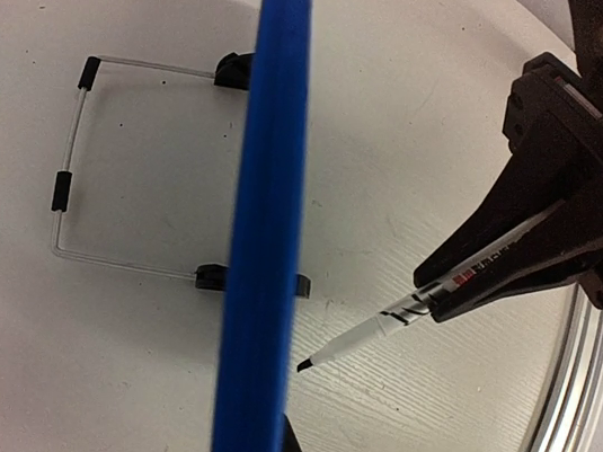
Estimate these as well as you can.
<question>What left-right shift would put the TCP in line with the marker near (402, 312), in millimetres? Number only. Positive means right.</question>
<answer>+52</answer>
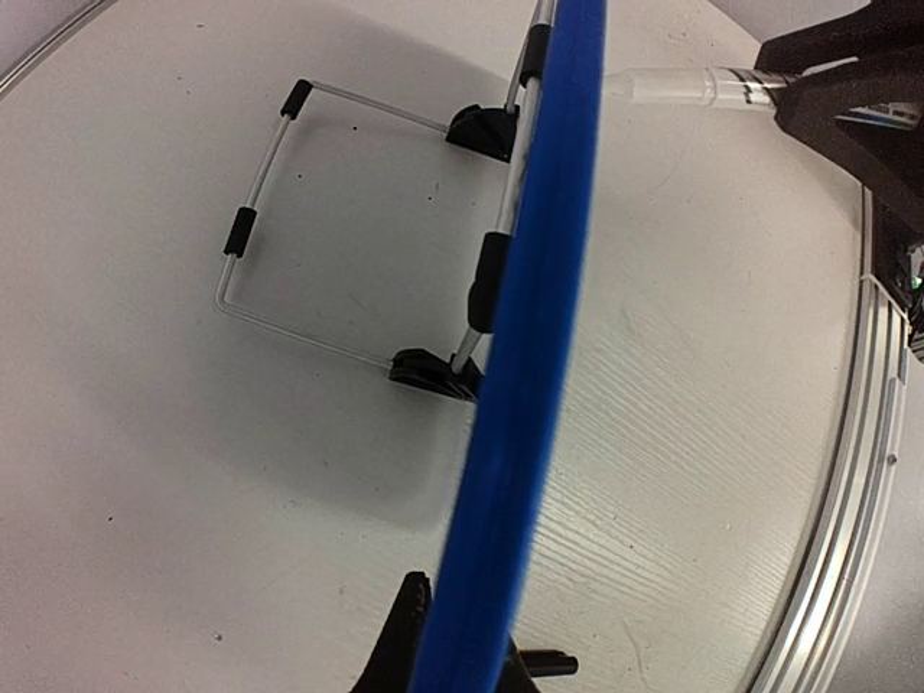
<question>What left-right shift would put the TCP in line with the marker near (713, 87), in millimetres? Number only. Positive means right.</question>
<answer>+62</answer>
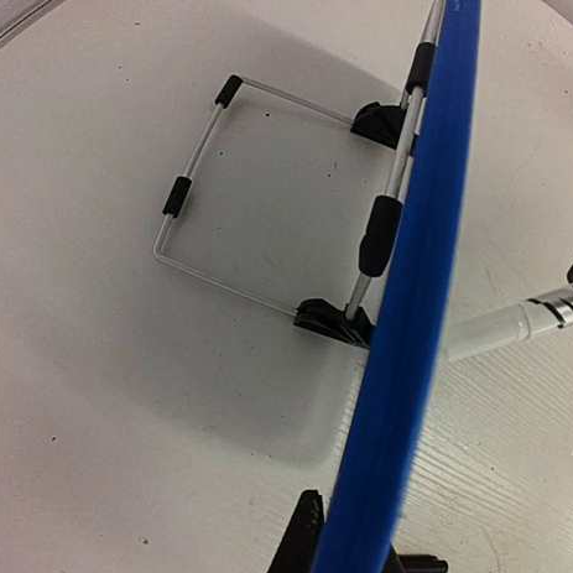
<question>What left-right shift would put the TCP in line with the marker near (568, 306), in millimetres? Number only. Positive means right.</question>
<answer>+56</answer>
